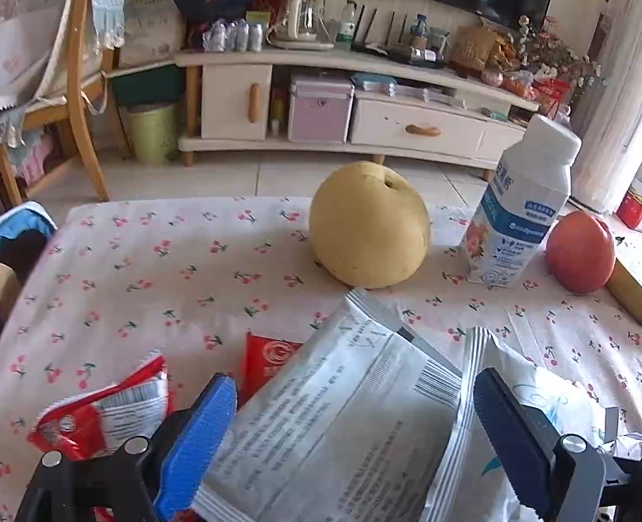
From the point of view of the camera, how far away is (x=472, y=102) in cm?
117.2

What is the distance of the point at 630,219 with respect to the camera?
134.3 cm

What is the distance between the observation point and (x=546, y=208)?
0.622 feet

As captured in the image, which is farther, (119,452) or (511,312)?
(511,312)

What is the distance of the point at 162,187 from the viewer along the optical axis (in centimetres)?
110.8

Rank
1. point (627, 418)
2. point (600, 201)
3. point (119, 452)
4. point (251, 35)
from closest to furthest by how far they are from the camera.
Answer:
point (119, 452) < point (627, 418) < point (251, 35) < point (600, 201)

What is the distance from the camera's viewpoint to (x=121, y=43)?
0.83 meters

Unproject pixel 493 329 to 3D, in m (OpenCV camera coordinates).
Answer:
(0.121, 0.047, 0.212)

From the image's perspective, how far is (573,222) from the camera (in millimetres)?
235

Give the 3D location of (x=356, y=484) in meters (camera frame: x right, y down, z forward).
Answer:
(0.011, 0.081, 0.102)

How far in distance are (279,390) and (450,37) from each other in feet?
5.29

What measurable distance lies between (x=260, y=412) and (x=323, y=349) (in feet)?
0.14

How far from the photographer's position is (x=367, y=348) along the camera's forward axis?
157 millimetres

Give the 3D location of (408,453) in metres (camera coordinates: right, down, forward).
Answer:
(0.033, 0.075, 0.113)

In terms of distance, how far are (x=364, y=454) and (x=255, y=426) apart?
0.142 feet

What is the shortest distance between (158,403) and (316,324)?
0.11 meters

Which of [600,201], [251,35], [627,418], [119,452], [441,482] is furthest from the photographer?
[600,201]

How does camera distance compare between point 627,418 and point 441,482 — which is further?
point 627,418

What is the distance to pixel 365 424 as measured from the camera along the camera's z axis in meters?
0.12

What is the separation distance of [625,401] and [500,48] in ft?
5.09

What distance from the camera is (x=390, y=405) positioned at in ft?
0.43

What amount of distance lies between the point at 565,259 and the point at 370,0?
1.38 m

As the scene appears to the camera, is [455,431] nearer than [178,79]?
Yes
